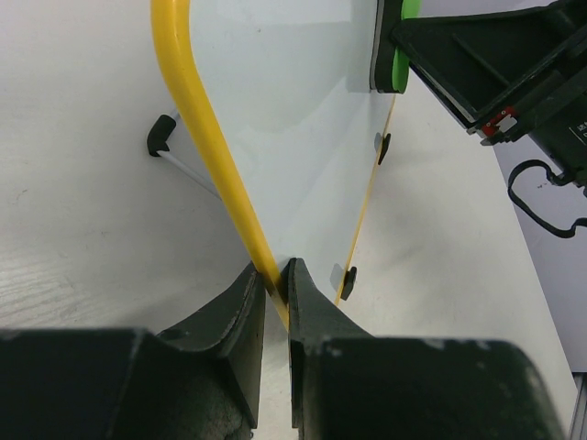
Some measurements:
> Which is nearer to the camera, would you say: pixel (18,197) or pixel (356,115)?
I'd say pixel (18,197).
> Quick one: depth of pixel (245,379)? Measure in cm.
7.0 centimetres, roughly.
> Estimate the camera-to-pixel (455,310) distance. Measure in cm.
The camera is 41.6 centimetres from pixel (455,310).
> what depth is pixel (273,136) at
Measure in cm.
I'd estimate 11.9 centimetres.
